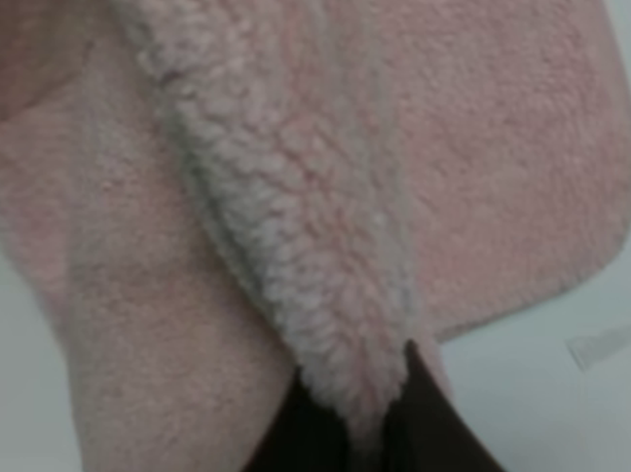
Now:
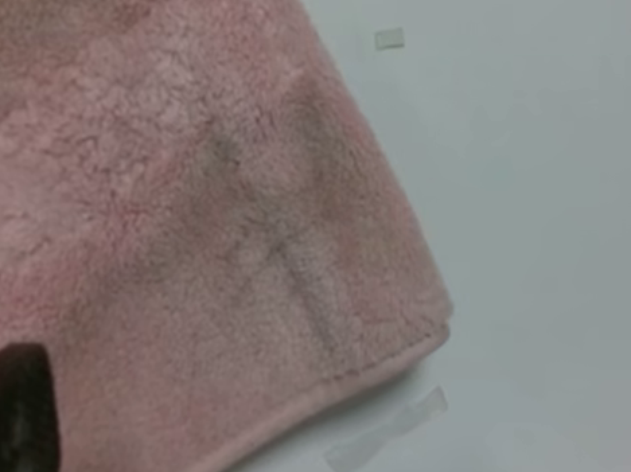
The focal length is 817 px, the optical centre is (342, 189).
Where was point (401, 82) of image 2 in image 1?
out of view
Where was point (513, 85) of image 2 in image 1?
out of view
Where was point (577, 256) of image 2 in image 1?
out of view
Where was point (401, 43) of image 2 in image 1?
out of view
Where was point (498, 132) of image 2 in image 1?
out of view
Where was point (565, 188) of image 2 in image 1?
out of view
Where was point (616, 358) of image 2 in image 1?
out of view
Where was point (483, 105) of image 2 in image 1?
out of view
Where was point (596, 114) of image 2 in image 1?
out of view
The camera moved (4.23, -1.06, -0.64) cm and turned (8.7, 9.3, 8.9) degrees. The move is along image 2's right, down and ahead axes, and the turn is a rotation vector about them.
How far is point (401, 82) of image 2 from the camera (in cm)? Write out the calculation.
Same point in image 1: out of view, so can't triangulate
Estimated depth ≈ 25.5 cm
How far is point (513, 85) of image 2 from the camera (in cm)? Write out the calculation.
Same point in image 1: out of view, so can't triangulate
Estimated depth ≈ 26.7 cm
